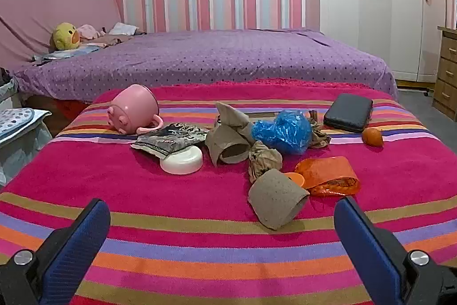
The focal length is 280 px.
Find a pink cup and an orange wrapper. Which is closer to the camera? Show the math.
Pink cup: pixel (132, 110), depth: about 44.8 cm
Orange wrapper: pixel (327, 177), depth: about 30.0 cm
Comparison: 30.0 < 44.8
Closer: orange wrapper
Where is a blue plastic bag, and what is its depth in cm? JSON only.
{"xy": [288, 134], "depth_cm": 35.8}
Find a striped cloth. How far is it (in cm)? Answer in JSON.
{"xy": [187, 273], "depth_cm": 21.5}
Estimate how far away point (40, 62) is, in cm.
146.1
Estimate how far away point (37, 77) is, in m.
1.262
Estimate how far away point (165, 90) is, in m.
0.620
